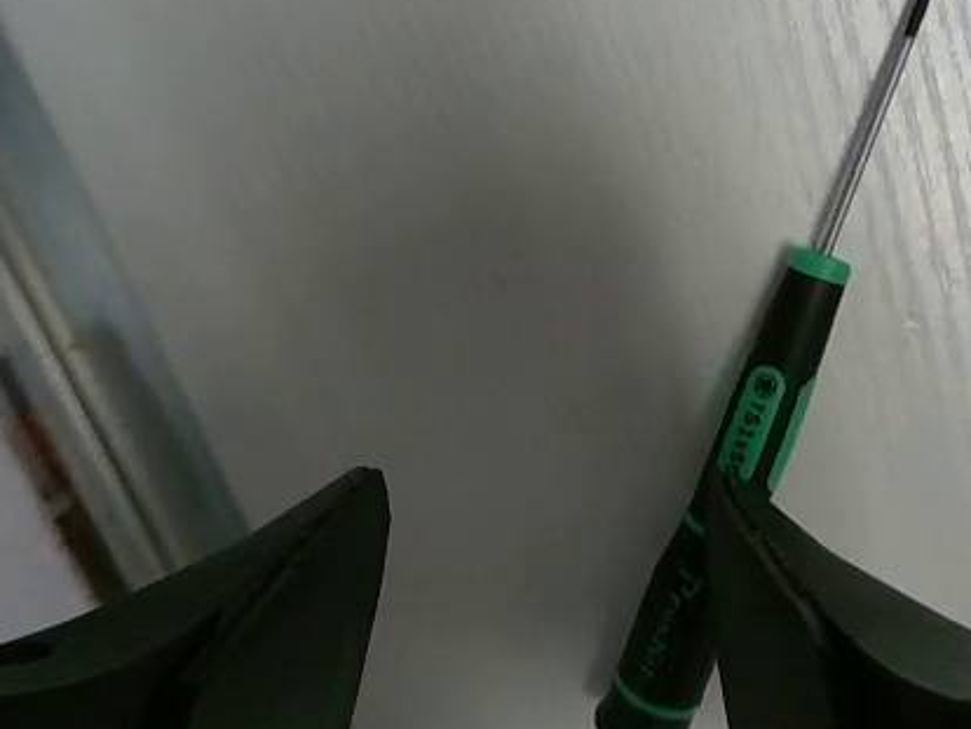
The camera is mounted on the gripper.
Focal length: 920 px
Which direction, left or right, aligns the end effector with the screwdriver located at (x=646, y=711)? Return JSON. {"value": "right"}
